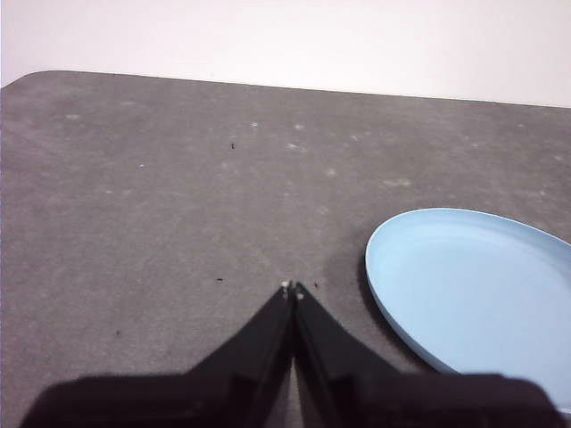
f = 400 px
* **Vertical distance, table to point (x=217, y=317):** 0 millimetres.
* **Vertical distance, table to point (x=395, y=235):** 15 millimetres.
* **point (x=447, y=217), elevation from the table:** 18 millimetres.
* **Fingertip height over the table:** 116 millimetres.
